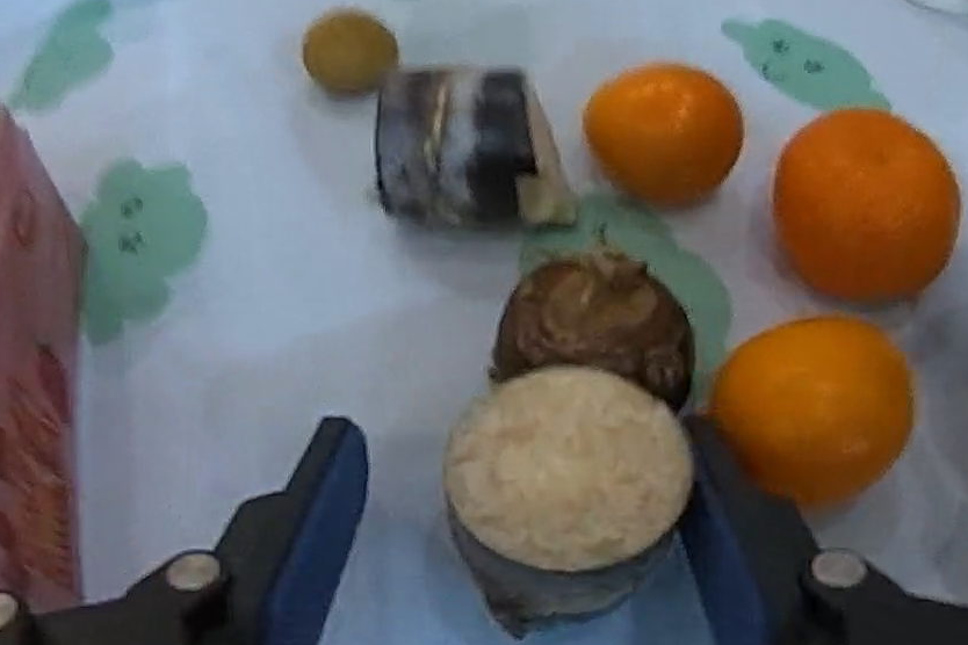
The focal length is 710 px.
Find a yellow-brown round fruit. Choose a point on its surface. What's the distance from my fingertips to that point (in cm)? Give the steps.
Where the fingertips would meet: at (515, 439), depth ≈ 13.1 cm
Yellow-brown round fruit: at (351, 49), depth ≈ 20.1 cm
Forward = object depth − fingertip depth = 20.1 − 13.1 = 7.0 cm
Right of the fingertips ≈ -4.9 cm
Down from the fingertips ≈ -9.6 cm
Total distance = √(forward² + right² + down²) = √(7.0² + (-4.9)² + (-9.6)²) = 12.9 cm
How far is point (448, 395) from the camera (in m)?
0.14
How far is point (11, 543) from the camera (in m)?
0.09
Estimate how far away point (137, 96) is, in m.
0.22
